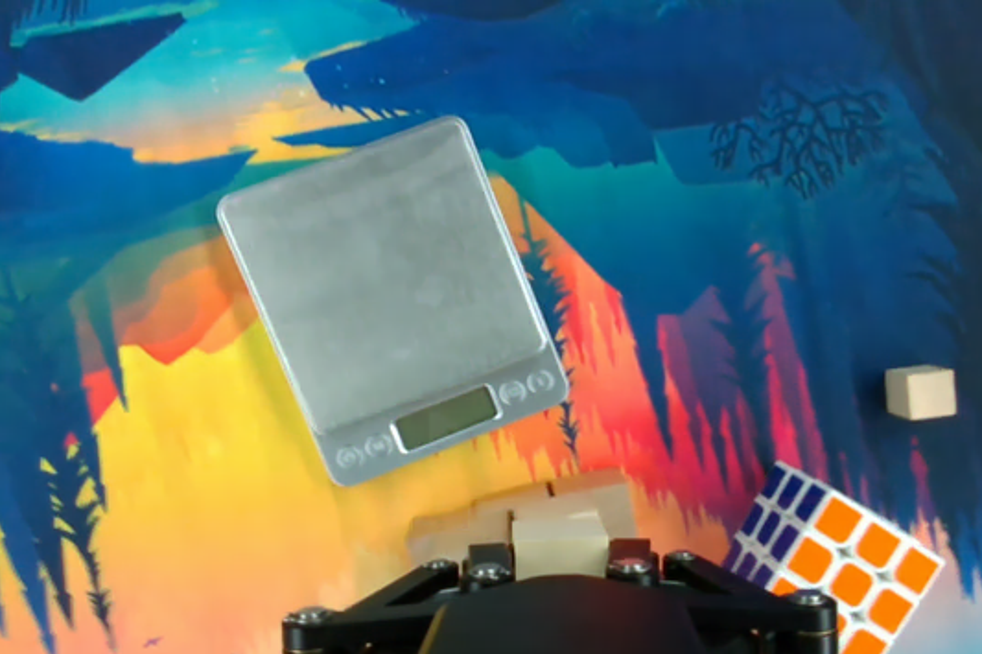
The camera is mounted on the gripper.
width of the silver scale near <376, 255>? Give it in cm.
I'd estimate 10.4 centimeters.
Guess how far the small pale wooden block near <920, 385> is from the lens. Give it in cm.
About 35.4 centimeters.
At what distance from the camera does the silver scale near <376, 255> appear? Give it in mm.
It's about 337 millimeters away.
